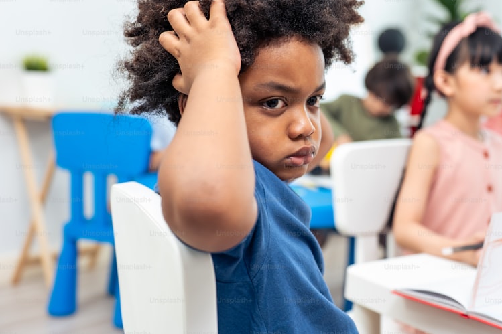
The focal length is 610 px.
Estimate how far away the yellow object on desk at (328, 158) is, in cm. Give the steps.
Edge pixels: (333, 144), (323, 169)
Actual span ≈ 11.1 cm
Apparent span = √((333 − 323)² + (169 − 144)²) = 27 px
Depth = focal length × actual span ÷ apparent span = 610 × 11.1 ÷ 27 = 250.8 cm
